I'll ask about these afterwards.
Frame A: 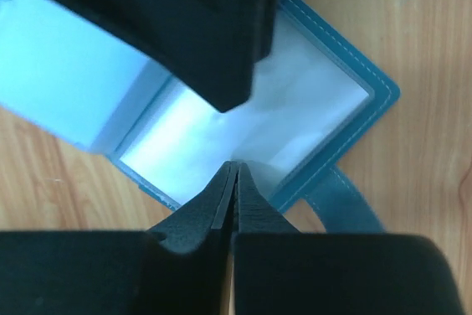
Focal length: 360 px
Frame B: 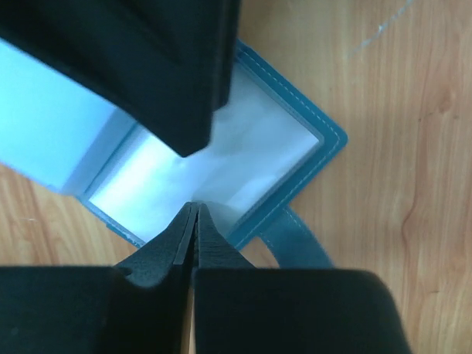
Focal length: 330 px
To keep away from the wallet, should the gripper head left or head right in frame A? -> Right.
